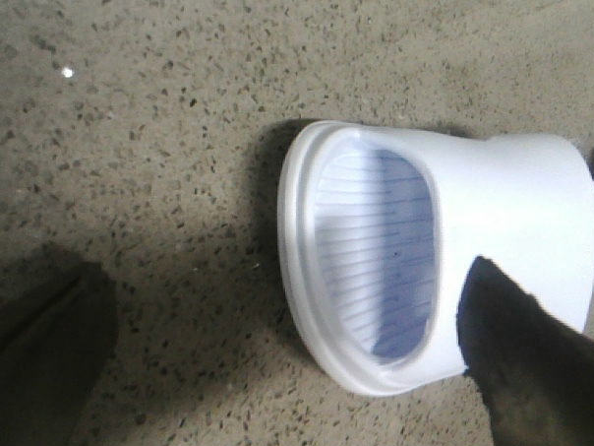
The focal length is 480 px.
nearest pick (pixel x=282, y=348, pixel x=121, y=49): pixel x=121, y=49
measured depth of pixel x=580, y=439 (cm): 7
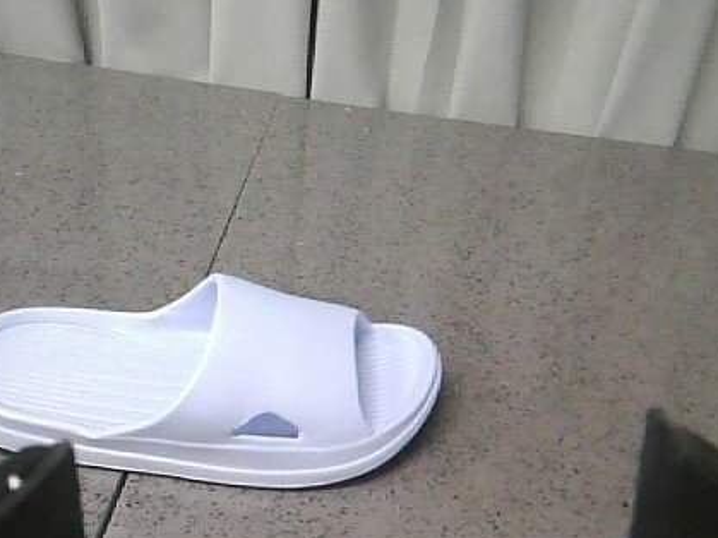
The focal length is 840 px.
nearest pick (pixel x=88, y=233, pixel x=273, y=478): pixel x=273, y=478
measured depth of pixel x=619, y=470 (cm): 43
